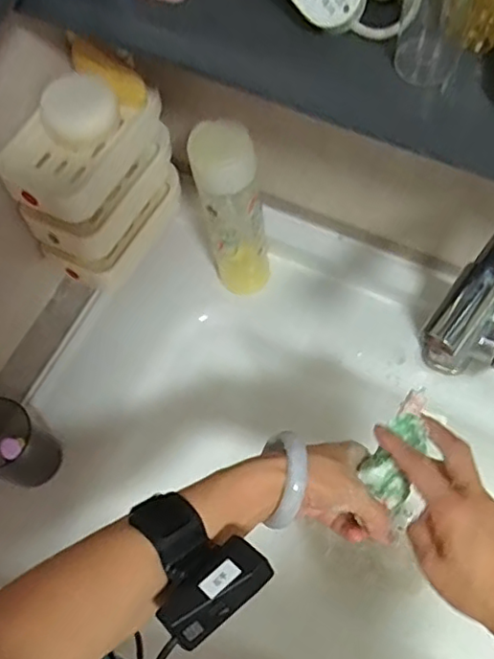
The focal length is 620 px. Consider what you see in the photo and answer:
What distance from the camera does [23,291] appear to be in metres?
0.640

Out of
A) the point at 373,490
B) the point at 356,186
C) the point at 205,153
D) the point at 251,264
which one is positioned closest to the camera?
the point at 373,490

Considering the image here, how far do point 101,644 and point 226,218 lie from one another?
411 mm

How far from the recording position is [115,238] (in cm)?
61.0

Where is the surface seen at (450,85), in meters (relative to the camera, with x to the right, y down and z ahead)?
(0.131, -0.151, 0.415)

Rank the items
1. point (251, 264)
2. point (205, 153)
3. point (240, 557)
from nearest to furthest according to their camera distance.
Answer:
point (240, 557)
point (205, 153)
point (251, 264)

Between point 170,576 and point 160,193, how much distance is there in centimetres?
40.1

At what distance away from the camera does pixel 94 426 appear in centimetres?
68.0

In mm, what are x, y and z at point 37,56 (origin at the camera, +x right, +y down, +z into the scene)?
(-170, -217, 569)

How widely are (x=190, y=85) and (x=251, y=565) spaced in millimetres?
442

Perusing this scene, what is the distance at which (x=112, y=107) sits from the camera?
58.2cm

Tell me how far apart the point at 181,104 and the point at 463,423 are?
432mm

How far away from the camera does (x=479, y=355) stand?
2.024 ft

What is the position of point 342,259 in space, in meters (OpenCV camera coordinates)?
(0.111, -0.075, 0.722)

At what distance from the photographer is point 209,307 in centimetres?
73.6

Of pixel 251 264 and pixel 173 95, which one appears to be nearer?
pixel 173 95

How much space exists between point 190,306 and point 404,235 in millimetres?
251

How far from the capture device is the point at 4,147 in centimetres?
56.5

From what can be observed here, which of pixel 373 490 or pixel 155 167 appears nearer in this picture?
pixel 373 490

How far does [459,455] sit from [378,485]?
63 mm

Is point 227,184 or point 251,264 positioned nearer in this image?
point 227,184

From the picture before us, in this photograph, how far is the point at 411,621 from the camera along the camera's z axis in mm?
655

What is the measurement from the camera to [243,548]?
1.202 ft
